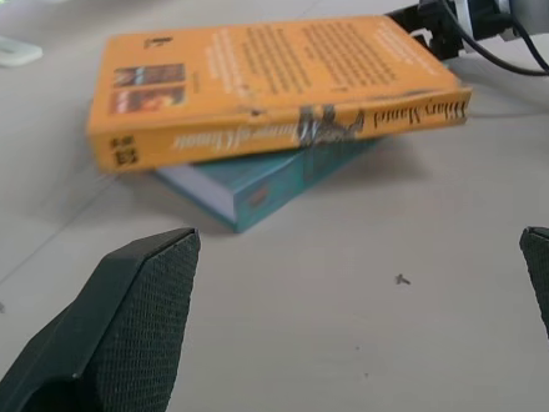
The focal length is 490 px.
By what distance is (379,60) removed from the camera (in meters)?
0.33

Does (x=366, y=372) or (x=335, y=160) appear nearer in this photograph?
(x=366, y=372)

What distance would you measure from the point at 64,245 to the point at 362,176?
191mm

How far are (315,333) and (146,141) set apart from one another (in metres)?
0.14

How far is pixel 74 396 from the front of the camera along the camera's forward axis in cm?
6.0

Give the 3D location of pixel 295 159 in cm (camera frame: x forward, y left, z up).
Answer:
(29.9, -1.3, 2.8)

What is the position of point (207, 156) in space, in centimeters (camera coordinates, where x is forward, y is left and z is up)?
(28.3, 3.7, 2.8)

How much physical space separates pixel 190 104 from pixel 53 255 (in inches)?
4.50

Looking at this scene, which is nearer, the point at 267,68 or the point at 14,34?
the point at 267,68

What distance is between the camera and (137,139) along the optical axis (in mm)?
272

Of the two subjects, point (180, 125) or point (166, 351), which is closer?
point (166, 351)

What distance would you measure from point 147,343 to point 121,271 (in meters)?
0.01

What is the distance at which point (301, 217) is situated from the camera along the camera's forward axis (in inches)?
11.97

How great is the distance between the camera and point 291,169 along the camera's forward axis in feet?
0.98

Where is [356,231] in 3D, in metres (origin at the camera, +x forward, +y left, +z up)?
(0.292, -0.049, -0.015)

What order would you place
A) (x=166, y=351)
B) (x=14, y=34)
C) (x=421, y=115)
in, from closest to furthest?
1. (x=166, y=351)
2. (x=421, y=115)
3. (x=14, y=34)

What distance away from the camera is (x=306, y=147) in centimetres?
30.3

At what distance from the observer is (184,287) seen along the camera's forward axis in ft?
0.32

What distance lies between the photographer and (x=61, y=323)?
6.6cm

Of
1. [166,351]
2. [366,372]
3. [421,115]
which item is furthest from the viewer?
[421,115]

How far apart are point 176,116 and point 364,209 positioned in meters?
0.13

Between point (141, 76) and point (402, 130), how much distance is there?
6.59 inches

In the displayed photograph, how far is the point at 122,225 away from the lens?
30.2 centimetres
